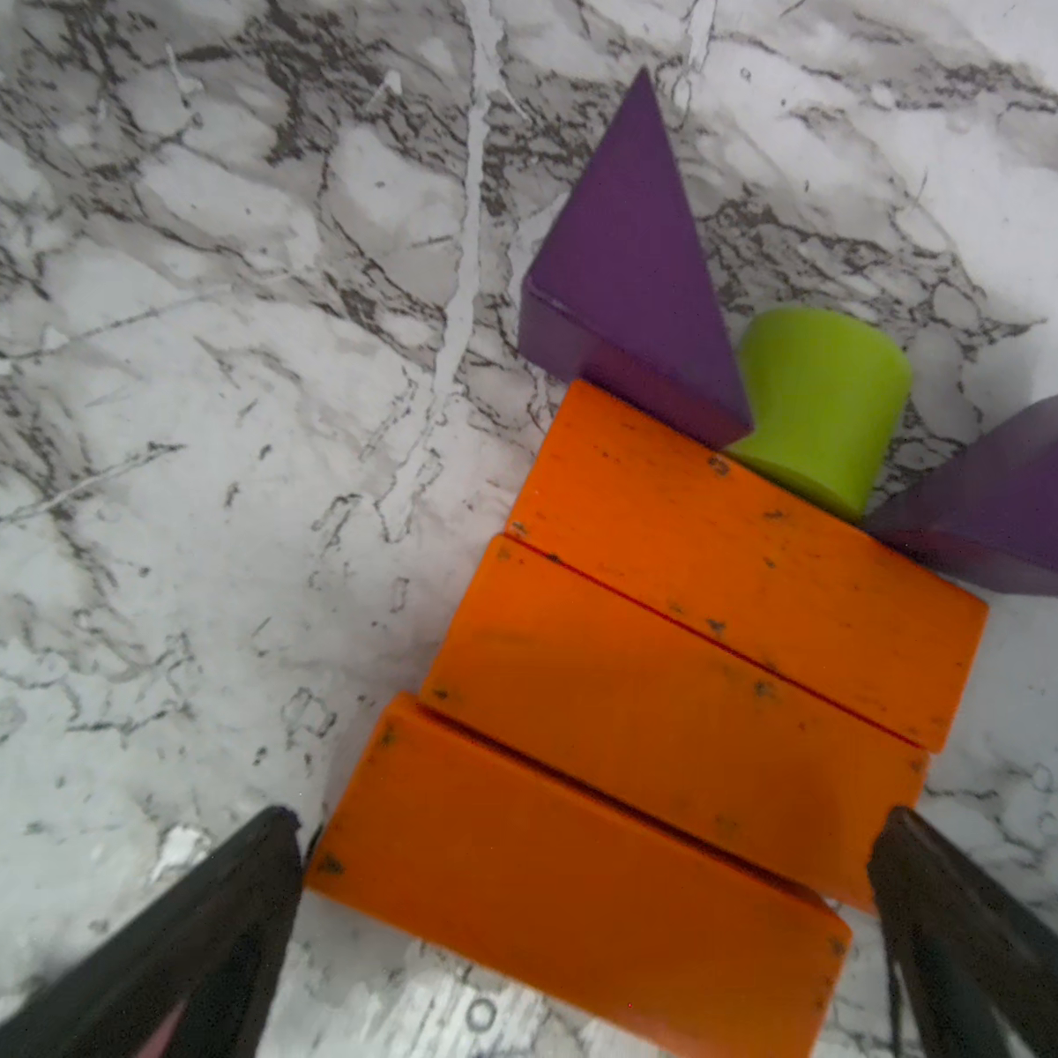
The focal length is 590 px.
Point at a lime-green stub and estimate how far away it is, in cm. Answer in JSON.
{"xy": [821, 404], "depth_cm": 10.9}
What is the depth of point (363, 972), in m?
0.105
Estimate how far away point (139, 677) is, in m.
0.103
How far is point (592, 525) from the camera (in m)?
0.103
